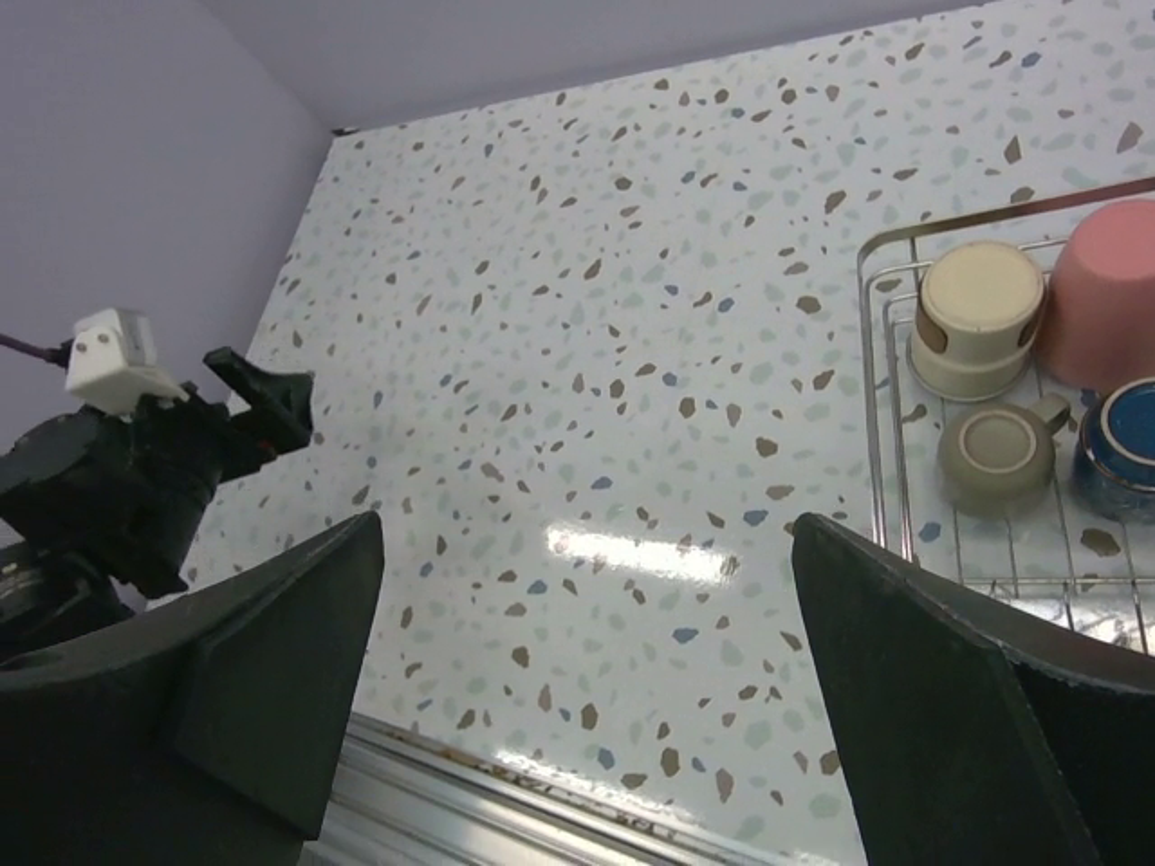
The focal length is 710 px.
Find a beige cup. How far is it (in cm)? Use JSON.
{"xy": [980, 296], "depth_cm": 41.1}
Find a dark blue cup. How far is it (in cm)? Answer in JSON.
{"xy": [1116, 432], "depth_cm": 36.1}
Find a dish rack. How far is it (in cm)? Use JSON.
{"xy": [1069, 567], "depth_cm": 43.9}
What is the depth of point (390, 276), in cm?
83.2
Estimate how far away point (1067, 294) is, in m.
0.397
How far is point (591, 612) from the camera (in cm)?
56.8
